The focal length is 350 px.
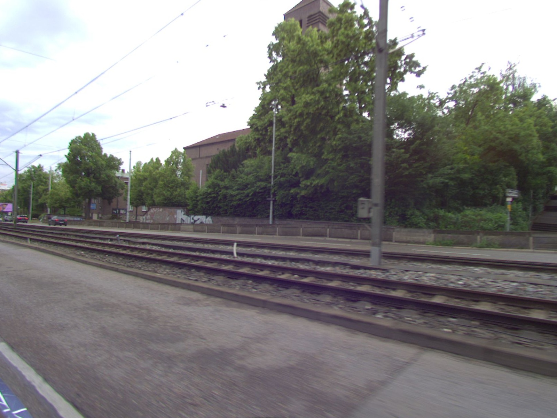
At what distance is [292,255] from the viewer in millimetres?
12262

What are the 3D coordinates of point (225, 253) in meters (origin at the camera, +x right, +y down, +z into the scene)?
(-1.91, 1.52, 12.36)

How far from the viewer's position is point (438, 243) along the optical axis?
18652 mm

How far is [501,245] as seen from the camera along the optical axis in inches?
680

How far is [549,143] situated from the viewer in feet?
93.1

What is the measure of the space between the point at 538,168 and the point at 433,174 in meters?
10.6

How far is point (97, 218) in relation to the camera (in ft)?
226

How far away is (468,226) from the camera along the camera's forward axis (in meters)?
21.2

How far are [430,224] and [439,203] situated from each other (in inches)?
207

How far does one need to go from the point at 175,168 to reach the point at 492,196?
41.7 meters

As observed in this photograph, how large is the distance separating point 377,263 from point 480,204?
24.2 meters

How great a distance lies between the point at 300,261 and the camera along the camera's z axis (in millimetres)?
9800

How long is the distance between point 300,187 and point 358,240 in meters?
5.94

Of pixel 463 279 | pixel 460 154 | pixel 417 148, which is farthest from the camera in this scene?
pixel 417 148

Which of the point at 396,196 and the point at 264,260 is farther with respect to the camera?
the point at 396,196

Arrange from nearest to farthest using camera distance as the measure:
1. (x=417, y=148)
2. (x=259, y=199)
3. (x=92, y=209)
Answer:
1. (x=417, y=148)
2. (x=259, y=199)
3. (x=92, y=209)

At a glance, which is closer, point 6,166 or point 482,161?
point 482,161

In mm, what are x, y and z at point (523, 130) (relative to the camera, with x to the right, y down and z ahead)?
(15093, -4710, 21930)

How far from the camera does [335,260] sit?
1075cm

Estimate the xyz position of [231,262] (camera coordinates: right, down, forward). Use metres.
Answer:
(-1.48, 1.63, 10.88)

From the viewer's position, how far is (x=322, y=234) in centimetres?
2308

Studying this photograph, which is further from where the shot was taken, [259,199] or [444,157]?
[259,199]

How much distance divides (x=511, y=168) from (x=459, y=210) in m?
7.53
